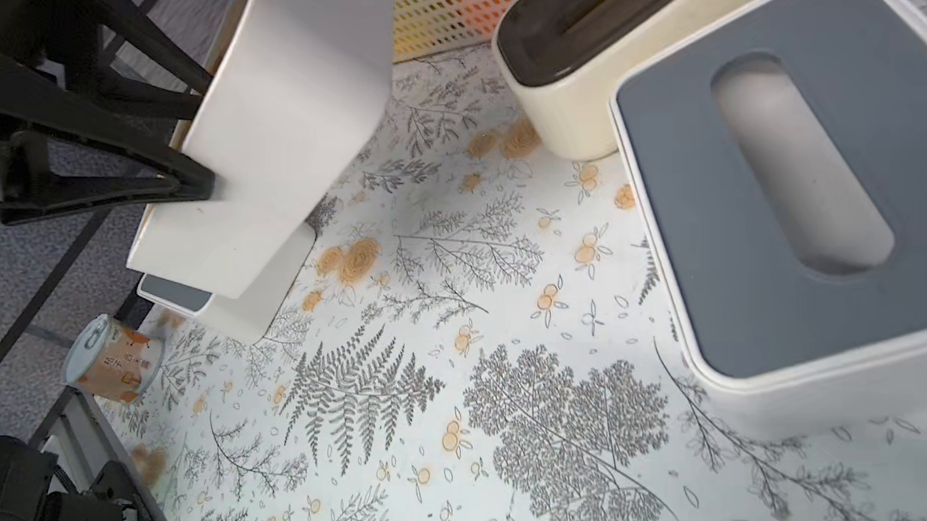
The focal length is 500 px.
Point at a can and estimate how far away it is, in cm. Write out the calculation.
Pixel: (111, 359)
Endpoints: (74, 344), (151, 380)
Size in the image = √((151 − 74)² + (380 − 344)²) = 85 px
Real size ≈ 9.2 cm
Distance = focal length × real size ÷ size in the image = 500 × 9.2 ÷ 85 = 54.1 cm
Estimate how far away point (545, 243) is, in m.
0.331
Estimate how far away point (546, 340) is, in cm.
29.6
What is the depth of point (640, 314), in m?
0.270
